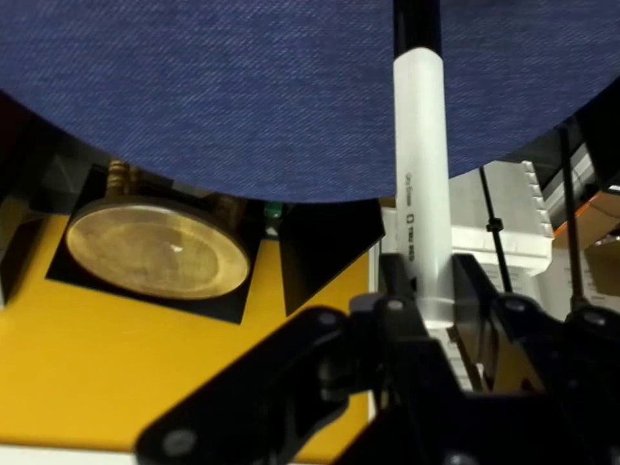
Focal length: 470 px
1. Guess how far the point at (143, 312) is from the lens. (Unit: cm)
165.7
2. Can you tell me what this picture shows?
A black gripper holds a white and black pen-like object up against a rounded blue denim-like surface, with a round brass-coloured object, a yellow surface and white equipment behind.
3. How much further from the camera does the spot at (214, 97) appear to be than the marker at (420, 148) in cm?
27.0
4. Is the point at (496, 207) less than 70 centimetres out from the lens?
no
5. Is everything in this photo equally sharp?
No, the dark parts at the bottom look blurry, while the blue woven surface at the top is sharper.
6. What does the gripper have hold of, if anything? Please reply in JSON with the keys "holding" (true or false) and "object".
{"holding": true, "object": "white marker or pen with a black end"}
